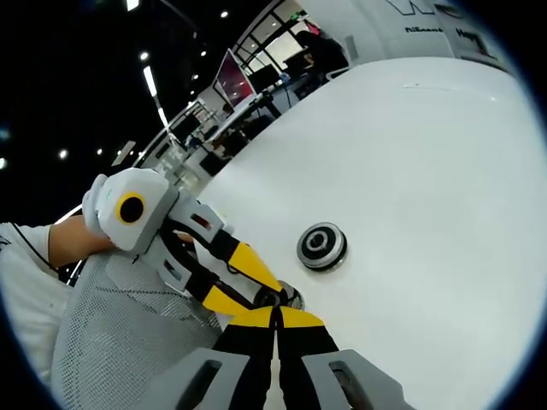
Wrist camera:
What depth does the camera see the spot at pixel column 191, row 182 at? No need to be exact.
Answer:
428 centimeters.
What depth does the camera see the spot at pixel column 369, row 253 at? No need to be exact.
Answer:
13 centimeters.
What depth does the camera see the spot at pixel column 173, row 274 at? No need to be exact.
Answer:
14 centimeters.
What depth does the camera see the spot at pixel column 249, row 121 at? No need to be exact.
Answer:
258 centimeters.
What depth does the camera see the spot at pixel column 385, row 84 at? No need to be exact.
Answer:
32 centimeters.
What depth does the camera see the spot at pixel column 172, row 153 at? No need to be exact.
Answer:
439 centimeters.
